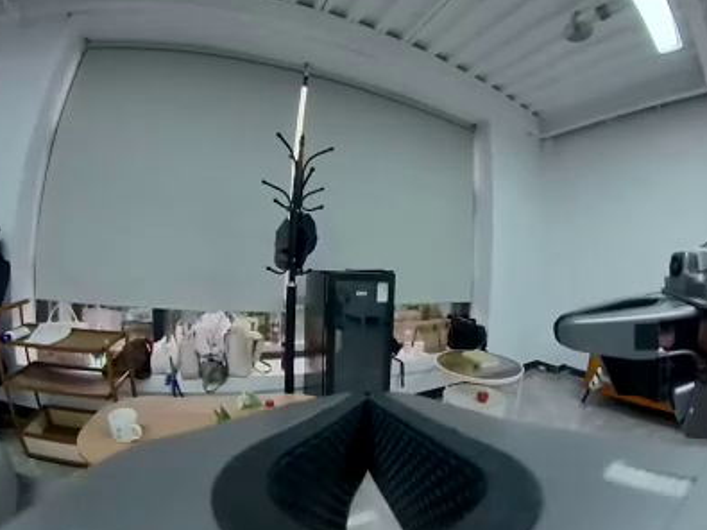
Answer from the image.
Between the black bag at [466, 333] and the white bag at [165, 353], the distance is 223.2 centimetres.
